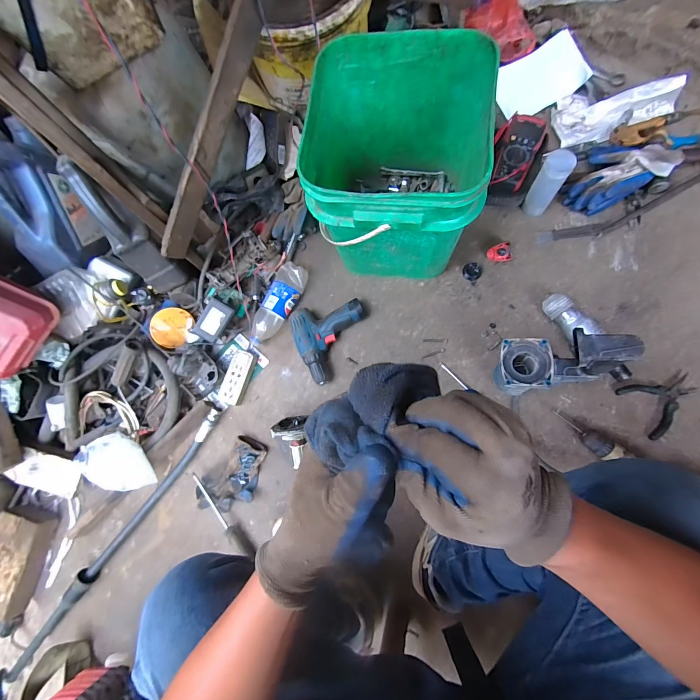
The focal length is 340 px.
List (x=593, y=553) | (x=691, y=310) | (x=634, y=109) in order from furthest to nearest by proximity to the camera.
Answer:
(x=634, y=109) > (x=691, y=310) > (x=593, y=553)

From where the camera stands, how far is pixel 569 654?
0.33 meters

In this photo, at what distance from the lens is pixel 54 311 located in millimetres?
743

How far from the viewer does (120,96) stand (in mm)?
567

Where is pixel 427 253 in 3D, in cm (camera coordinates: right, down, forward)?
(15.8, -19.7, 68.3)

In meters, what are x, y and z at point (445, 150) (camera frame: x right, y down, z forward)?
(0.215, -0.450, 0.755)

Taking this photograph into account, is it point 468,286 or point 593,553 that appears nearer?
point 593,553

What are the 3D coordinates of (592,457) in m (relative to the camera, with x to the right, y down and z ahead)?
(0.486, 0.217, 0.673)

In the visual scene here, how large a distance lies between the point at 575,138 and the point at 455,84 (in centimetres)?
40.1

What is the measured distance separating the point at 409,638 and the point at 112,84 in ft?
3.73

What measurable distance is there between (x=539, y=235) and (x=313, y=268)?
0.55 meters

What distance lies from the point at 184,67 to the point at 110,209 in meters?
0.32

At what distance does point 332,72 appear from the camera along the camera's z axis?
2.006ft

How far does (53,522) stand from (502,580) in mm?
1014

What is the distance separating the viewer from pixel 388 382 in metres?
0.23

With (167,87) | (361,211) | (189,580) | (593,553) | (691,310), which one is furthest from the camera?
(691,310)

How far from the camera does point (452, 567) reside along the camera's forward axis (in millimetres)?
513

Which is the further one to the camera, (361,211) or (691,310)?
(691,310)

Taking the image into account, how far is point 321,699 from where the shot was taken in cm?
35.9

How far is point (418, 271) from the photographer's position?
77.1cm

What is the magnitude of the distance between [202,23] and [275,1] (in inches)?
13.92

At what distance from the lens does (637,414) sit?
0.69 metres
